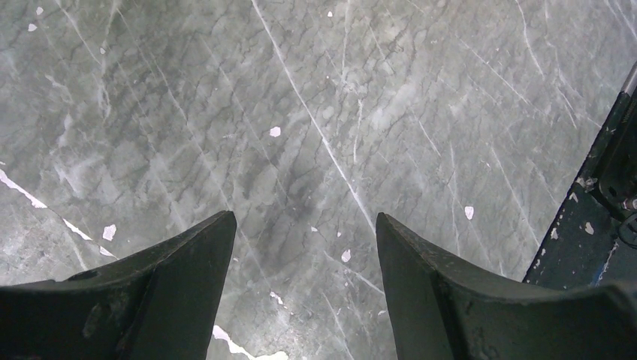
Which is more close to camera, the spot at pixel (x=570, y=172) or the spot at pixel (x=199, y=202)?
spot at pixel (x=199, y=202)
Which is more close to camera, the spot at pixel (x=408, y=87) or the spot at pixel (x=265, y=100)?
spot at pixel (x=265, y=100)
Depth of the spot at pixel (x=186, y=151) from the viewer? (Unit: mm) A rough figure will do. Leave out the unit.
195
